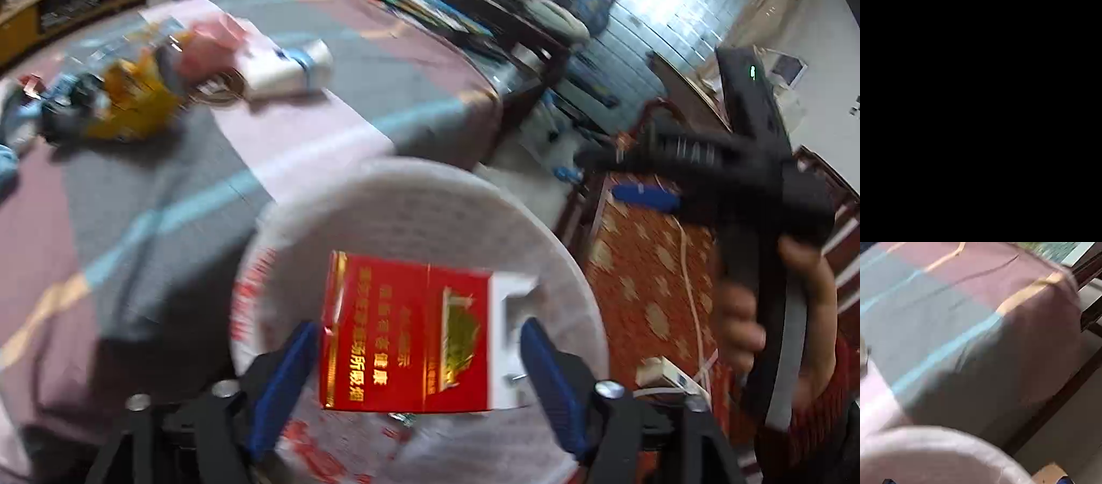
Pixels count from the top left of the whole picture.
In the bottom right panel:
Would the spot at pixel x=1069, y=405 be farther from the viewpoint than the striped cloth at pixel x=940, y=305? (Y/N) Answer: Y
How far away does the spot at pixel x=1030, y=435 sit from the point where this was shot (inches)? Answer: That's 25.0 inches.
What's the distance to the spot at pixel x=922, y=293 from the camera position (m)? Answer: I'd estimate 0.383 metres.
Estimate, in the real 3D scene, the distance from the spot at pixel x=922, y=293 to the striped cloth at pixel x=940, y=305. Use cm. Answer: That's roughly 5.5 centimetres.
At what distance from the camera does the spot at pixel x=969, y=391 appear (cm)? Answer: 29.3 centimetres.
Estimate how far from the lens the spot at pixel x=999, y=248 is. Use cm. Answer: That's 39.2 centimetres.
